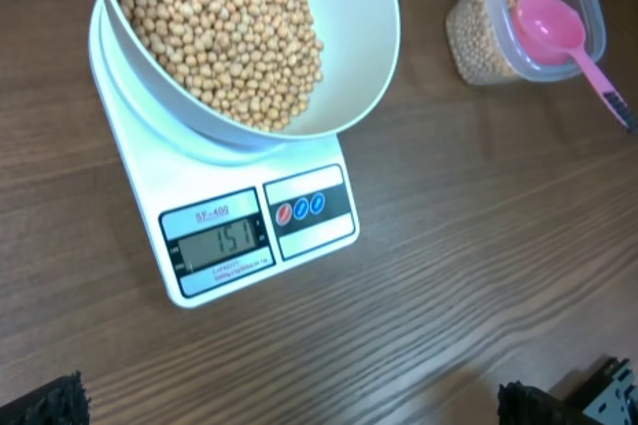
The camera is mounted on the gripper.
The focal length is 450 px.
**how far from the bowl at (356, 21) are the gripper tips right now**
26.2 cm

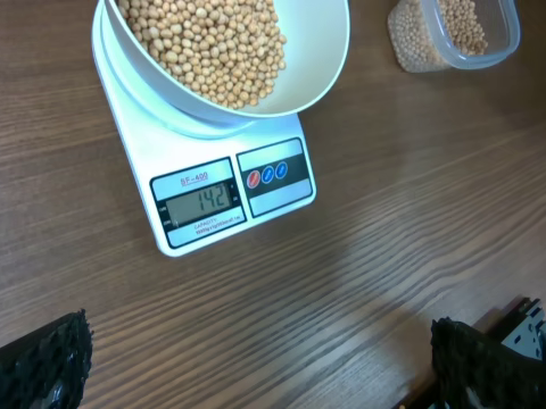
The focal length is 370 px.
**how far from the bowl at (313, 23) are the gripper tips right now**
26.0 cm

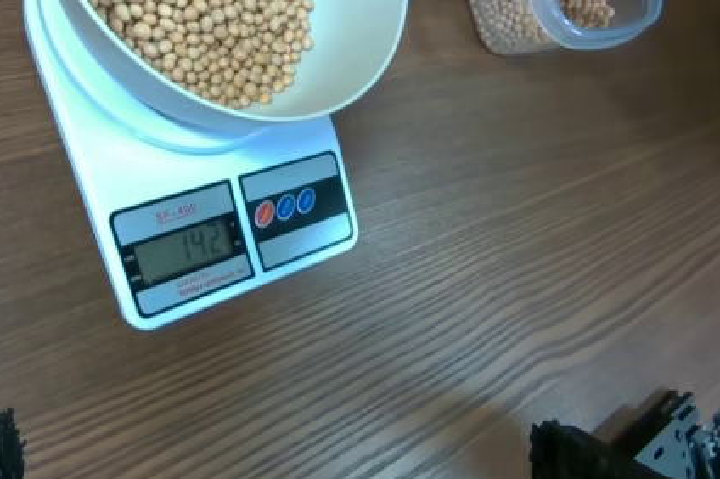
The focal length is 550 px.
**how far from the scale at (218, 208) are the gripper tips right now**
21.1 cm

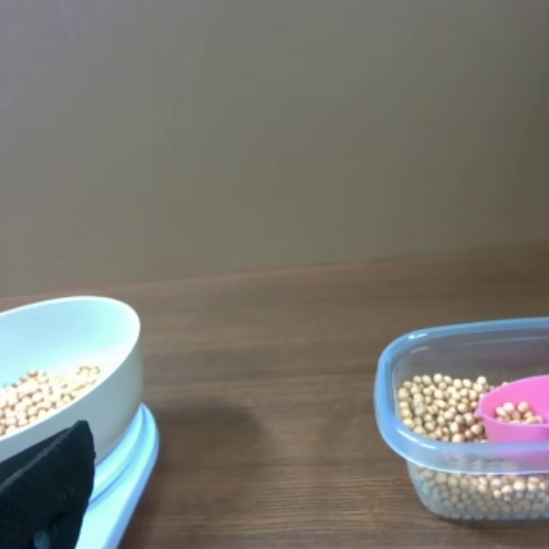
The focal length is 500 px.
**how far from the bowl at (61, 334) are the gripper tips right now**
35.8 cm

